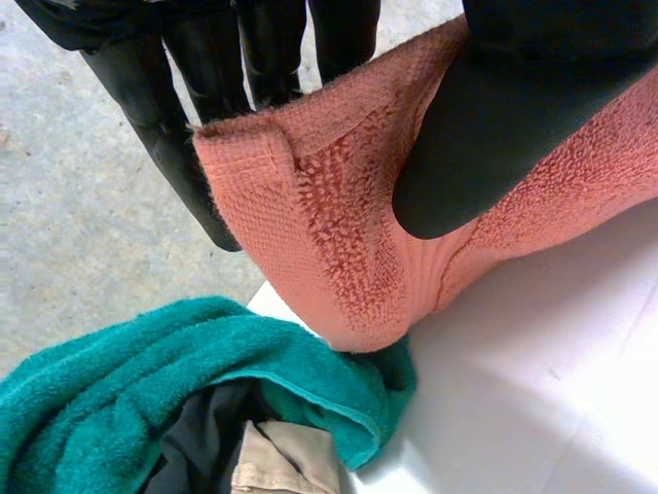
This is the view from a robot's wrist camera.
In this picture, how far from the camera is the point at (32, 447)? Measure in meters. ~0.222 m.
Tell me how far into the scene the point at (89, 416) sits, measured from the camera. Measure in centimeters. ~24.1 cm.
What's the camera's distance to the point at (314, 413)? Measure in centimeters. ~28.0 cm.
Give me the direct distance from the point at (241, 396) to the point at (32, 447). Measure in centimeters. ~11.6 cm.
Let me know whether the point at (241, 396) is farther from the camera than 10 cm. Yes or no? Yes.
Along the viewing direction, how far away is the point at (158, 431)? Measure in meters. ~0.247 m.
